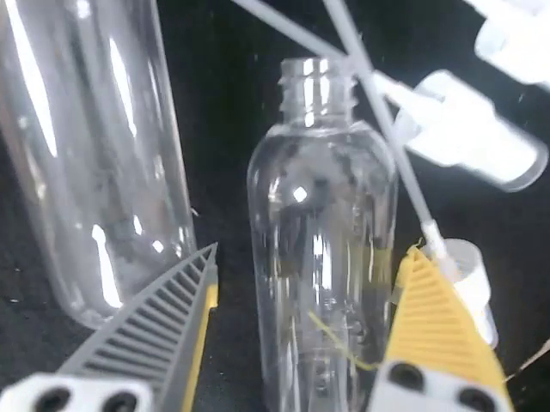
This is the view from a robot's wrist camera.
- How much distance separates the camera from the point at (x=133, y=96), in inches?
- 5.2 in, roughly.
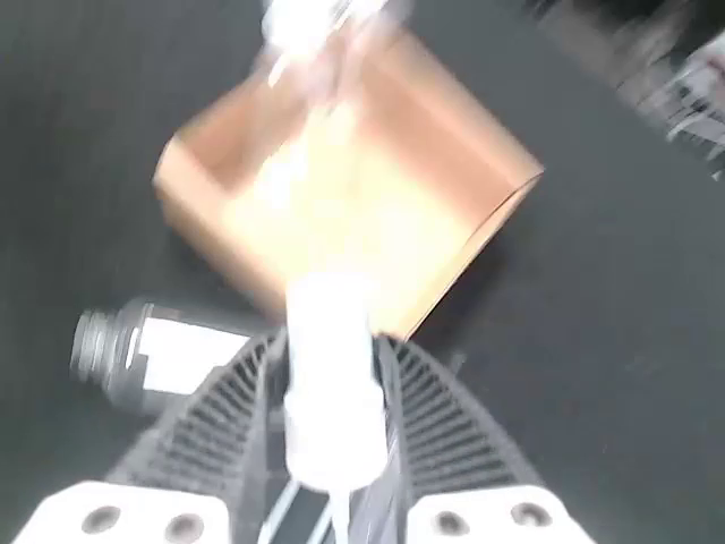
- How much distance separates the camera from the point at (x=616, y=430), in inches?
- 12.8 in, roughly.
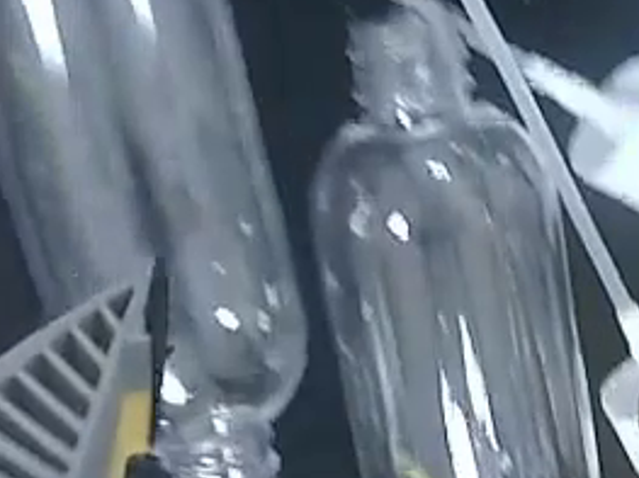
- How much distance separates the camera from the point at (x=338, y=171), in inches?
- 8.3 in, roughly.
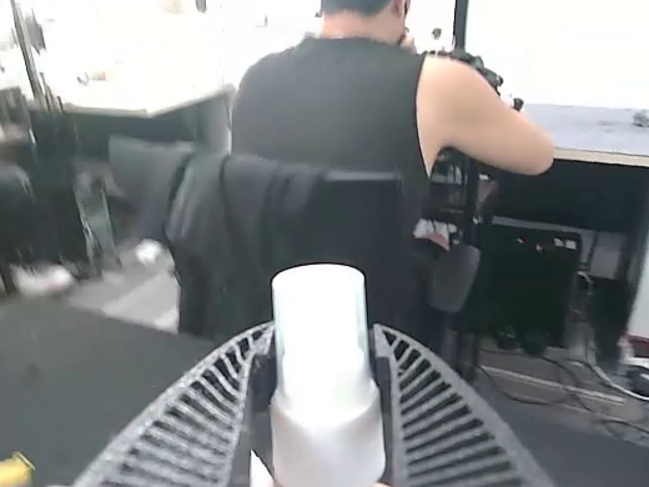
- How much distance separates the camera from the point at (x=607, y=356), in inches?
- 62.3 in, roughly.
